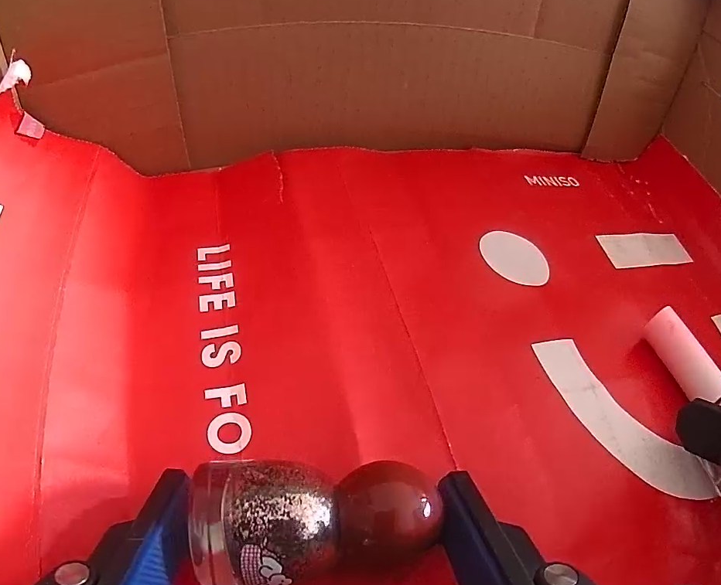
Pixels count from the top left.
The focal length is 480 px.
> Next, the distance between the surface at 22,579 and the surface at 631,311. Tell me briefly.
Close to 23.1 centimeters.
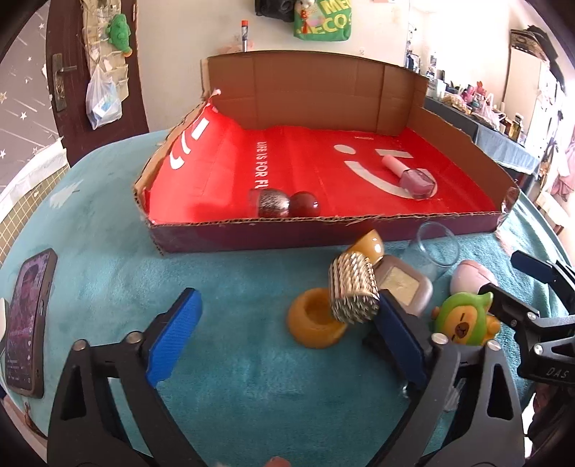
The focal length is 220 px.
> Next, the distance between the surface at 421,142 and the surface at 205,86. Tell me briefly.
Close to 35.6 centimeters.
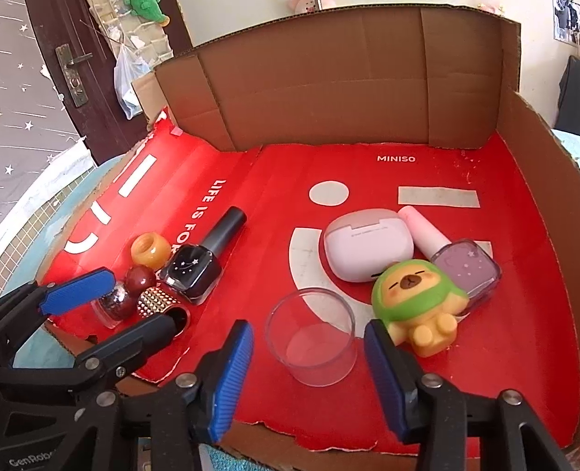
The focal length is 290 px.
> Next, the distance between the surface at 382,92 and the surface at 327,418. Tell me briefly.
Close to 24.8 centimeters.
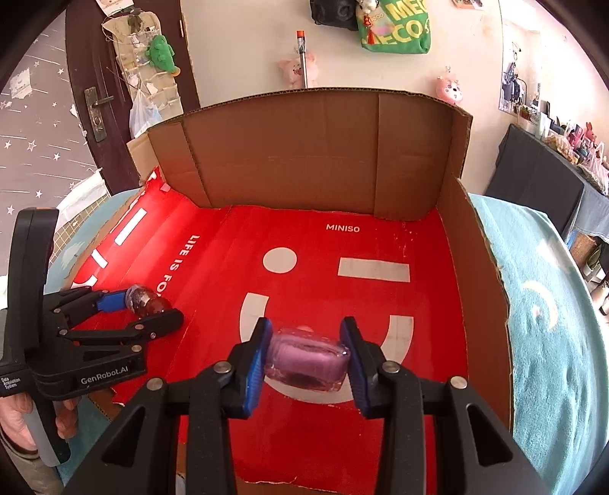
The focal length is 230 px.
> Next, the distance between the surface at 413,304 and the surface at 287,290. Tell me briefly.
Close to 10.6 centimeters.
